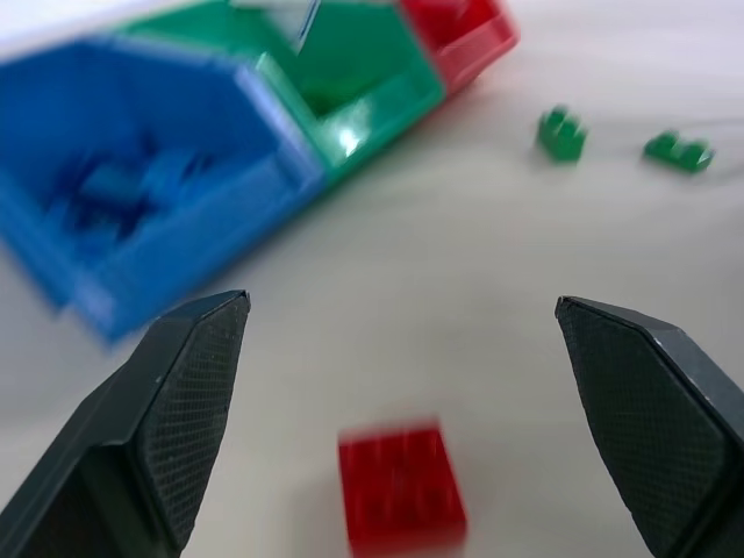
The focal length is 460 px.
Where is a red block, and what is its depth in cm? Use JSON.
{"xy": [401, 494], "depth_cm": 12.1}
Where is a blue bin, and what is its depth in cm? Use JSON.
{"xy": [154, 159], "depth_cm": 27.8}
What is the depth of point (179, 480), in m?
0.066
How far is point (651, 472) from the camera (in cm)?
7.0
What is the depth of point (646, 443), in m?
0.071
